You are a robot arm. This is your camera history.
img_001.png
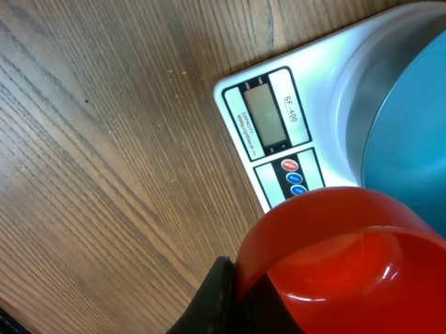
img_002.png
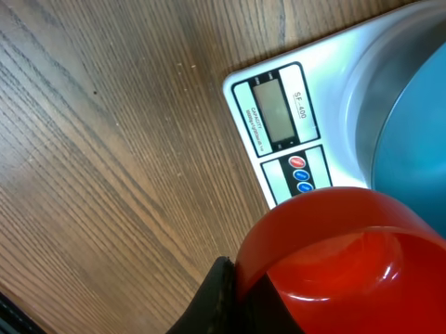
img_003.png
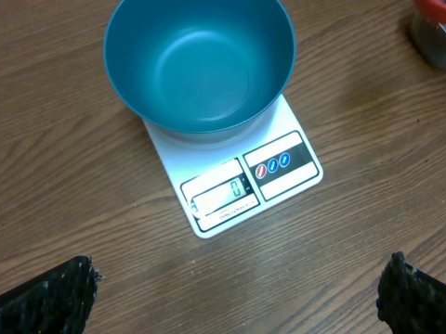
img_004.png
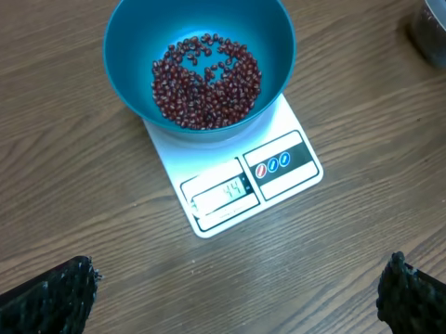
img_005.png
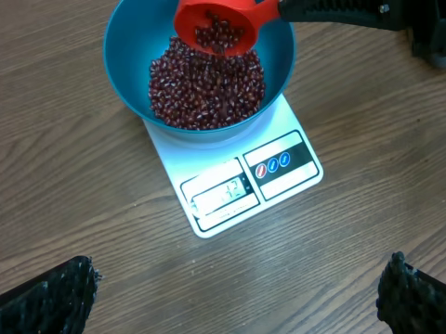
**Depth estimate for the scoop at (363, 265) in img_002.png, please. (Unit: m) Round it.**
roughly 0.10m

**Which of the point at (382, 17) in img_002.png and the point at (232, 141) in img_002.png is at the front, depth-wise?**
the point at (382, 17) in img_002.png

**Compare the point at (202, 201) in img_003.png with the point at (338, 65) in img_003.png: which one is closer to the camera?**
the point at (202, 201) in img_003.png

